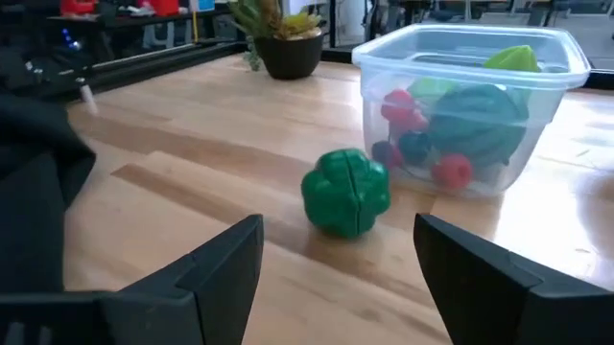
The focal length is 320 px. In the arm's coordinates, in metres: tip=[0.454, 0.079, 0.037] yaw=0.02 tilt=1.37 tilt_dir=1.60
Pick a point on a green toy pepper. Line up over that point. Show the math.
Green toy pepper: pixel (343, 186)
Spot straight below the gripper: (342, 318)
Offset right in the picture ≈ 0.005 m
Offset up in the picture ≈ 0.047 m
Picture right, in the arm's axes = (cos(yaw), sin(yaw)) = (cos(0.02), sin(0.02)) = (1.000, 0.020)
Picture up, in the arm's axes = (-sin(yaw), cos(yaw)) = (-0.020, 1.000)
Move = offset right * picture right + offset up * picture up = 0.005 * (1.000, 0.020) + 0.047 * (-0.020, 1.000) = (0.004, 0.047) m
Target = tip + move = (0.454, 0.079) + (0.004, 0.047) = (0.458, 0.126) m
Distance to move = sqrt(0.004^2 + 0.047^2) = 0.047 m
Lined up before moving (within 0.02 m)? 0.047 >= 0.02, so no
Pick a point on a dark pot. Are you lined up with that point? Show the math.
Dark pot: pixel (291, 57)
Spot straight below the gripper: (342, 318)
Offset right in the picture ≈ -0.039 m
Offset up in the picture ≈ 0.368 m
Picture right, in the arm's axes = (cos(yaw), sin(yaw)) = (cos(0.02), sin(0.02)) = (1.000, 0.020)
Picture up, in the arm's axes = (-sin(yaw), cos(yaw)) = (-0.020, 1.000)
Move = offset right * picture right + offset up * picture up = -0.039 * (1.000, 0.020) + 0.368 * (-0.020, 1.000) = (-0.046, 0.367) m
Target = tip + move = (0.454, 0.079) + (-0.046, 0.367) = (0.408, 0.446) m
Distance to move = sqrt((-0.046)^2 + 0.367^2) = 0.370 m
Lined up (within 0.02 m)? 0.370 >= 0.02, so no
